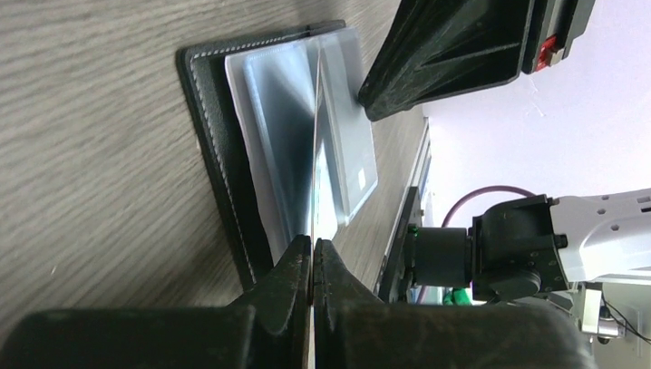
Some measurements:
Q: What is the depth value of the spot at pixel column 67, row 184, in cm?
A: around 8.3 centimetres
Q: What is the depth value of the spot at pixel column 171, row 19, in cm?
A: around 11.4 centimetres
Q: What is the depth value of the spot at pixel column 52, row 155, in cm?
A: around 8.0 centimetres
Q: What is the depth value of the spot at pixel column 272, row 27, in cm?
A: around 17.1 centimetres
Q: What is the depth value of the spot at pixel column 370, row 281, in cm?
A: around 31.4 centimetres
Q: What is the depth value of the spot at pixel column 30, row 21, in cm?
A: around 7.7 centimetres
